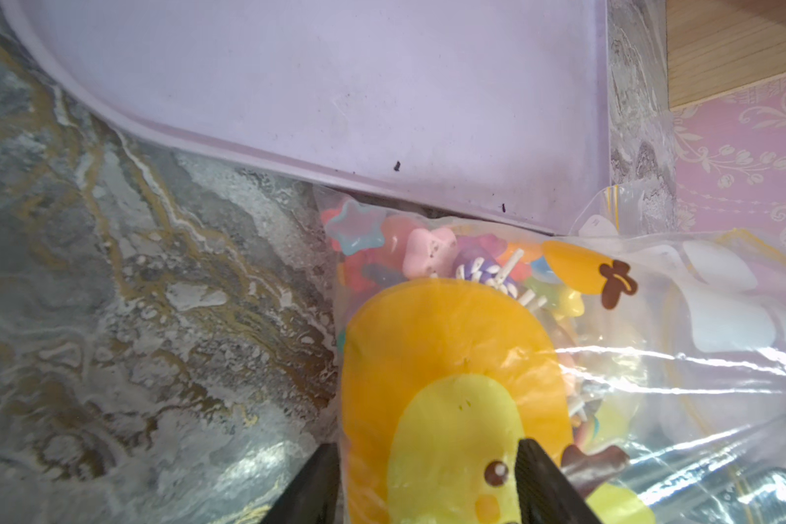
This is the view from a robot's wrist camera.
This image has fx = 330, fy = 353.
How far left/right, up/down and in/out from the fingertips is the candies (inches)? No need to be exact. 0 inches left; 2 inches up; 1 inch forward
